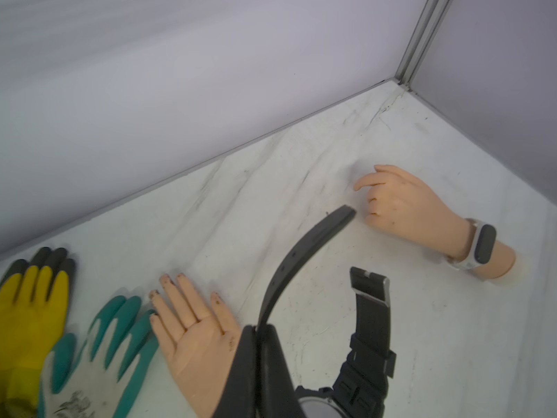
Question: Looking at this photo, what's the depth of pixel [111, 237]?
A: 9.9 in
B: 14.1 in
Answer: B: 14.1 in

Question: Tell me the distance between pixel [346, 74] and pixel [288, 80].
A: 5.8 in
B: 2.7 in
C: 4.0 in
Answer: A: 5.8 in

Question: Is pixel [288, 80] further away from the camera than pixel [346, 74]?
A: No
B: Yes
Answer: A: No

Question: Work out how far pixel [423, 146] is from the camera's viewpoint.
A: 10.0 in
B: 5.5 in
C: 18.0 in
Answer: C: 18.0 in

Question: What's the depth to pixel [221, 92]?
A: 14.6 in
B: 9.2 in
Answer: A: 14.6 in

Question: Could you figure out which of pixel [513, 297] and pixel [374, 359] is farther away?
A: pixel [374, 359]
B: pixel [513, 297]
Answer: B: pixel [513, 297]

